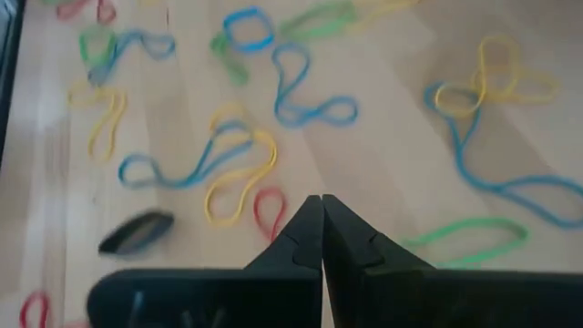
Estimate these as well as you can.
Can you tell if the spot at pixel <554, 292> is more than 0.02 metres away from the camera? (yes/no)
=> yes
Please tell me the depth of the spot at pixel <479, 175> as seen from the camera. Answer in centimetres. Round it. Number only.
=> 20
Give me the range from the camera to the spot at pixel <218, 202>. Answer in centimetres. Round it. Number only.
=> 24
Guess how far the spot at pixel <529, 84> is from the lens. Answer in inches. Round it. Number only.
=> 9
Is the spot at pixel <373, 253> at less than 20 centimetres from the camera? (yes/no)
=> yes
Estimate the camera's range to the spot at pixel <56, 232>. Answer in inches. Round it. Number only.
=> 11
